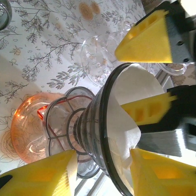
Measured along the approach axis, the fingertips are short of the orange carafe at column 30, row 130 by 11 cm.
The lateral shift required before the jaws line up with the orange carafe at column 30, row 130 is 10 cm to the left.
